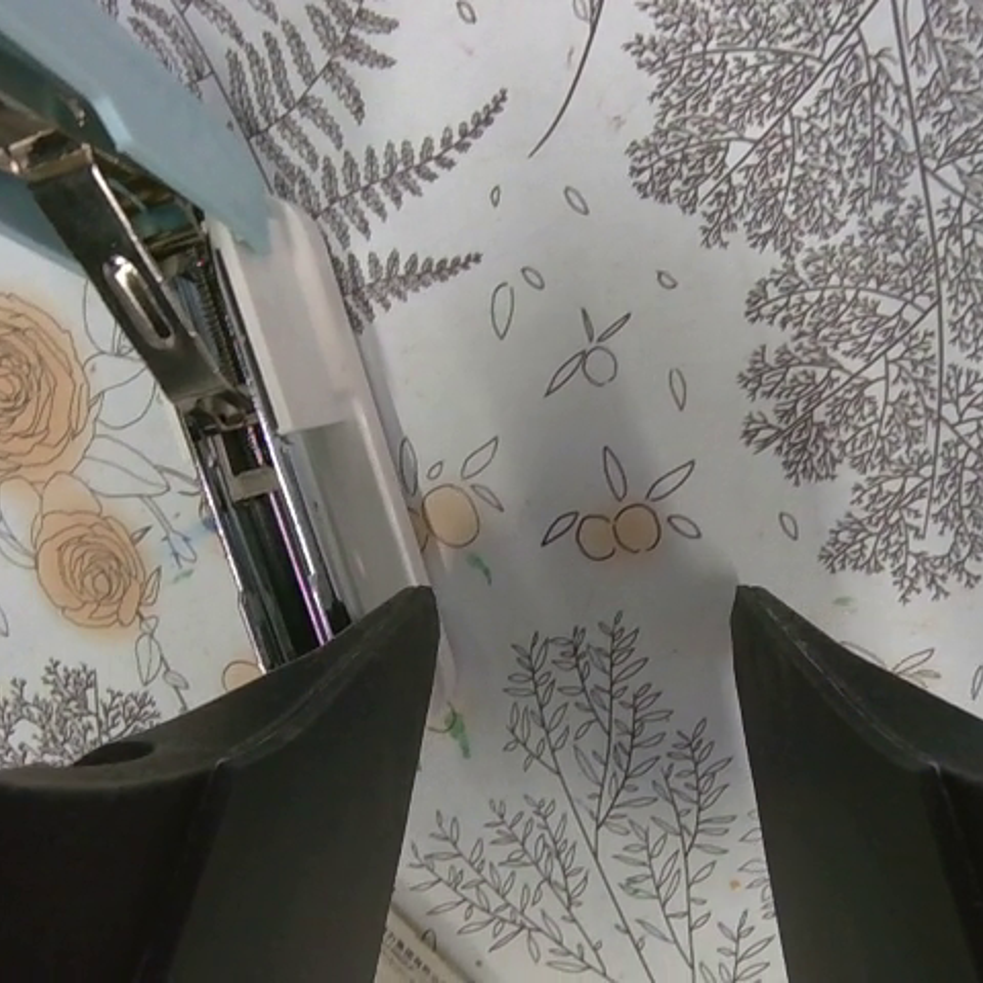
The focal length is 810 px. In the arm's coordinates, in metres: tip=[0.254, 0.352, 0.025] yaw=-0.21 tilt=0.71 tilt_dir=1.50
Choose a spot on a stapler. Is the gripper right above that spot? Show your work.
Stapler: at (72, 144)
Where the gripper would land: (589, 590)
Offset right in the image ~ -0.059 m
Offset up in the image ~ 0.071 m
Image right, in the arm's axes = (cos(yaw), sin(yaw)) = (cos(-0.21), sin(-0.21)) = (0.978, -0.208)
Image up, in the arm's axes = (-sin(yaw), cos(yaw)) = (0.208, 0.978)
Move = offset right * image right + offset up * image up = -0.059 * (0.978, -0.208) + 0.071 * (0.208, 0.978) = (-0.043, 0.082) m
New position = tip + move = (0.254, 0.352) + (-0.043, 0.082) = (0.211, 0.434) m
Distance to move = sqrt((-0.043)**2 + 0.082**2) = 0.093 m
Lined up (within 0.02 m)? 0.093 >= 0.02, so no
